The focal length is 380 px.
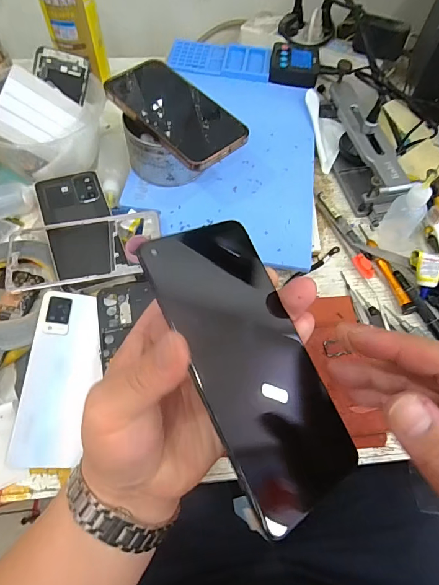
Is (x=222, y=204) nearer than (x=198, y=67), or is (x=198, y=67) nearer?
(x=222, y=204)

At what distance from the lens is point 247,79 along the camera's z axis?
21.95 inches

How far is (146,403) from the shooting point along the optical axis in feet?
0.60

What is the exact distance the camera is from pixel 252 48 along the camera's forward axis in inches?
22.81

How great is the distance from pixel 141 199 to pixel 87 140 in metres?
0.10

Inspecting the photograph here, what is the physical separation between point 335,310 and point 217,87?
1.197 ft

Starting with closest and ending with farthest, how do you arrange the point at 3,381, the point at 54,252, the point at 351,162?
1. the point at 3,381
2. the point at 54,252
3. the point at 351,162

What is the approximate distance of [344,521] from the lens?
0.44m

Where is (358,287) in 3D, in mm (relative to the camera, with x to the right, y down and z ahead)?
(153, -6, 417)

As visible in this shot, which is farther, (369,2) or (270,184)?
(369,2)

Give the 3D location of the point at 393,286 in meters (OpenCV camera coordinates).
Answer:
(0.191, -0.006, 0.415)

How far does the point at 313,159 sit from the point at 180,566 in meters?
0.50

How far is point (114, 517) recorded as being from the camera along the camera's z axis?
21.7 cm

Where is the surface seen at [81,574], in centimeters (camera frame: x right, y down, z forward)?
(-7.8, 16.0, 21.4)

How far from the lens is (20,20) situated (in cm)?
65.5

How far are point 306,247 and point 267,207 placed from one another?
7.0cm

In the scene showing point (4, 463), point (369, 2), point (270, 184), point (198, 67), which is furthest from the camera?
point (369, 2)

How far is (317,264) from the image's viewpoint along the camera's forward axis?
16.98 inches

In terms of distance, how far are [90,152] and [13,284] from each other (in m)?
0.19

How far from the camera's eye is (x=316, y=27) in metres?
0.58

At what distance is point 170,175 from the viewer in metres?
0.43

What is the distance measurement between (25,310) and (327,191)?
38.3 cm

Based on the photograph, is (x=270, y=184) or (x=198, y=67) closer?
(x=270, y=184)
